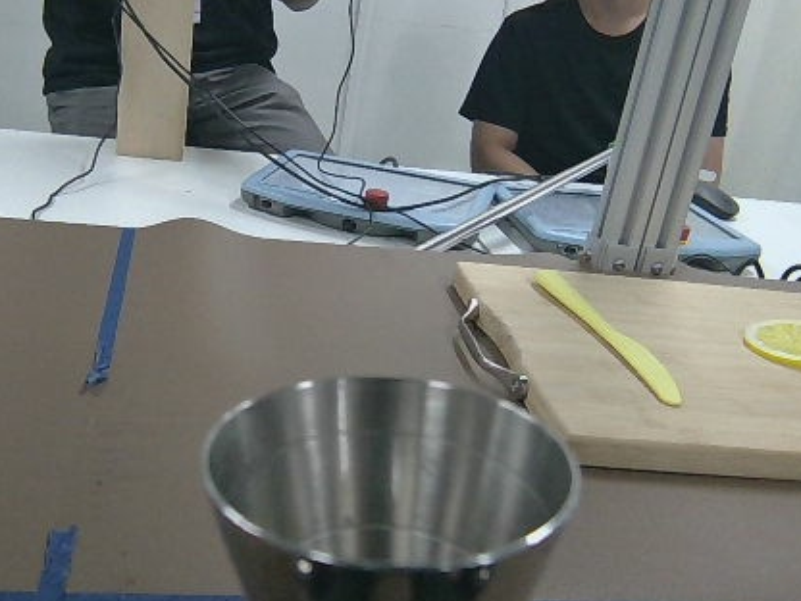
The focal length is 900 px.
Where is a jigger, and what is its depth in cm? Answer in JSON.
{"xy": [391, 530], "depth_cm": 17.8}
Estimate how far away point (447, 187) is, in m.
1.179
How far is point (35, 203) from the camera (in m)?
1.029
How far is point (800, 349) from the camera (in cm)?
55.5
